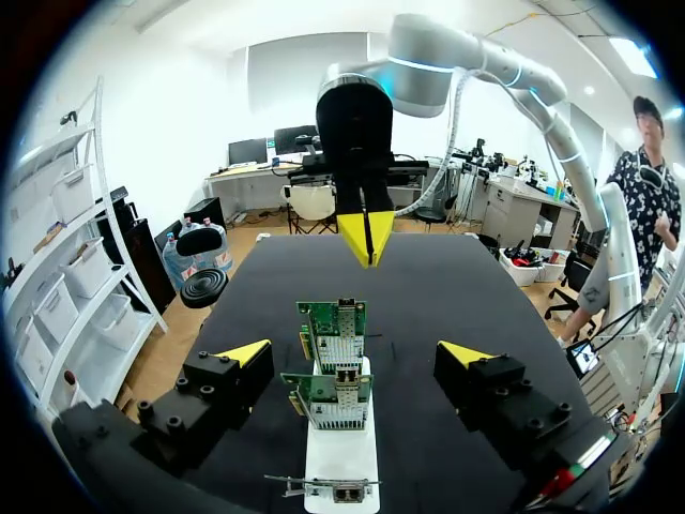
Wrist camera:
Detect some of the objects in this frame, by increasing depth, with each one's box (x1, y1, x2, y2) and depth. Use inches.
1. black office chair: [177, 228, 229, 308]; 40.1 in
2. black round stool: [180, 269, 228, 308]; 40.1 in
3. clear water bottle: [163, 232, 198, 290]; 57.5 in
4. white storage bin: [500, 248, 542, 287]; 58.7 in
5. clear water bottle: [202, 217, 232, 272]; 67.0 in
6. white chair: [281, 185, 337, 235]; 69.0 in
7. black round stool: [414, 207, 446, 231]; 75.5 in
8. black monitor: [274, 125, 318, 155]; 95.7 in
9. black monitor: [228, 138, 268, 165]; 101.5 in

